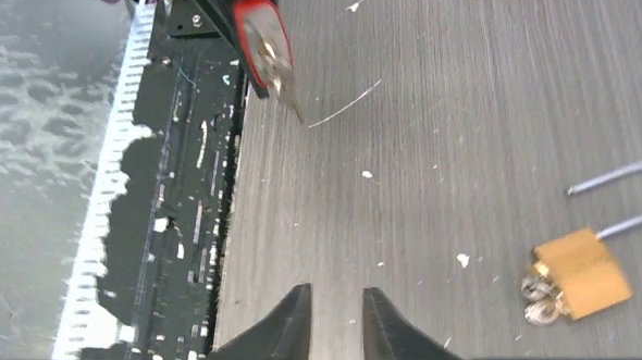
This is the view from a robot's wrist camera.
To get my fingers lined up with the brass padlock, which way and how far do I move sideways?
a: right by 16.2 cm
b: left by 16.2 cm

a: right by 16.2 cm

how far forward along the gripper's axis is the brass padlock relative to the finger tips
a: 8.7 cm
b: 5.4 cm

a: 8.7 cm

